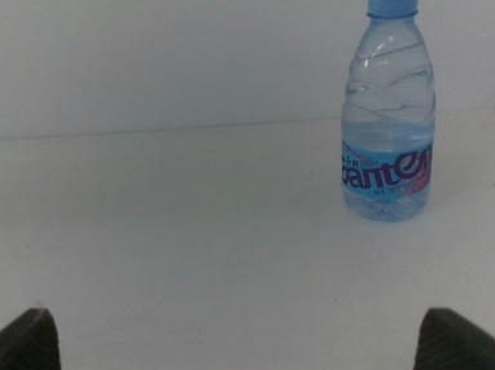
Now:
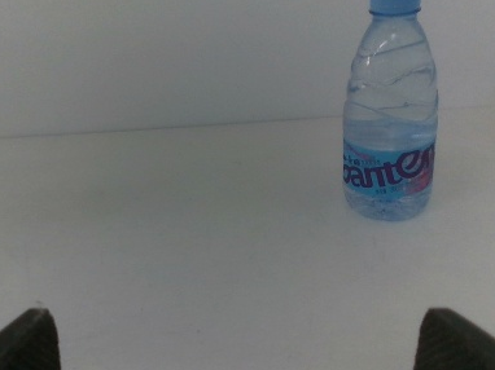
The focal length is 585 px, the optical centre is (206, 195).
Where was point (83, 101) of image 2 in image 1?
[84, 103]
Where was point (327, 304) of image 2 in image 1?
[326, 304]
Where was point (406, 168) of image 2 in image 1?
[403, 169]
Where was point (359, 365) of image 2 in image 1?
[358, 363]
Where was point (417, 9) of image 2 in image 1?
[415, 12]
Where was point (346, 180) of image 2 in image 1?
[345, 181]
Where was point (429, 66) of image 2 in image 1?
[426, 68]
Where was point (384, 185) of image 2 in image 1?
[382, 186]
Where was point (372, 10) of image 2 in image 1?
[370, 13]
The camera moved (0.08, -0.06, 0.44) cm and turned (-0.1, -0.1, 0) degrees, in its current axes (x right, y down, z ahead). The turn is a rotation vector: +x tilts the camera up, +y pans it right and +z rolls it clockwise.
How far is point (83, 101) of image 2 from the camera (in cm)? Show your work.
Same point in image 1: (84, 103)
Lens distortion: small
With the camera's turn undone = (84, 103) rotated by (0.1, 0.1, 0) degrees = (85, 102)
Shift in x = 85 − 83 = 2 px, too small to triangulate
Depth ≈ 64.5 cm
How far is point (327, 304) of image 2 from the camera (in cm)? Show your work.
Same point in image 1: (326, 304)
Lens distortion: small
With the camera's turn undone = (326, 304) rotated by (0.1, 0.1, 0) degrees = (327, 303)
Shift in y = 303 − 304 = -1 px, too small to triangulate
Depth ≈ 37.4 cm
